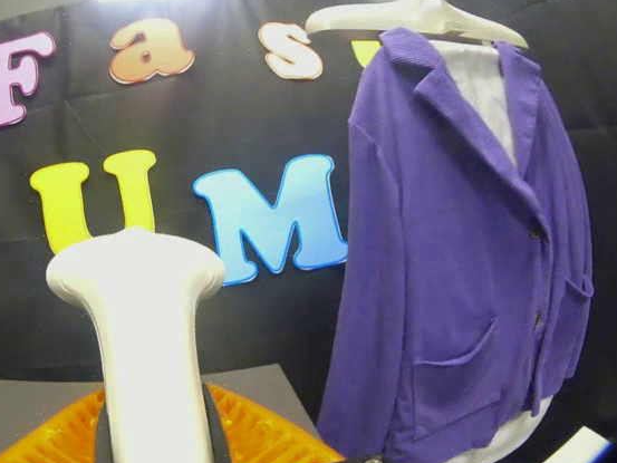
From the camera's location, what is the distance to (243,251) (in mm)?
880

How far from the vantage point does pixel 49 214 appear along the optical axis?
0.703 metres

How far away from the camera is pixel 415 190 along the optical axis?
351 millimetres

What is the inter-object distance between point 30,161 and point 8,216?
0.569ft

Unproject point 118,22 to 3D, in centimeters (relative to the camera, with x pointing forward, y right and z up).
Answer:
(80.8, -48.3, 72.3)

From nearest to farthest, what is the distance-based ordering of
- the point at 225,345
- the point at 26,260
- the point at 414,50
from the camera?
the point at 414,50 < the point at 26,260 < the point at 225,345

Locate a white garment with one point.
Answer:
(484,94)

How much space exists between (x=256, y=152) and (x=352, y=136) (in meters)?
0.569

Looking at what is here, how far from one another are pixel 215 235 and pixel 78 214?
0.343m

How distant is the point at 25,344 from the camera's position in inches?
25.13

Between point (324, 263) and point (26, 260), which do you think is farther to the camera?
point (324, 263)

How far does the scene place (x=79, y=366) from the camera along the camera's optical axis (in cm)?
70.0

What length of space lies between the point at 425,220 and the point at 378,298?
0.329 feet

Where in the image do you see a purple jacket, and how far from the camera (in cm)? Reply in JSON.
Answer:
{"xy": [459, 261], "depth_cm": 36.4}

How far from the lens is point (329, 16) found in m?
0.375

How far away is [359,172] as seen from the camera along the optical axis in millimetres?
376

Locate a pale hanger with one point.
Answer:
(414, 13)

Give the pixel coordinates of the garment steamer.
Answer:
(150, 373)

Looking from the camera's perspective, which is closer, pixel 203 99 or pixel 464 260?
pixel 464 260

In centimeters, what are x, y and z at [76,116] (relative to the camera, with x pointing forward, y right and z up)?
(75.0, -56.4, 35.0)

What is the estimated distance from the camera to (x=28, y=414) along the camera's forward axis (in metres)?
0.263
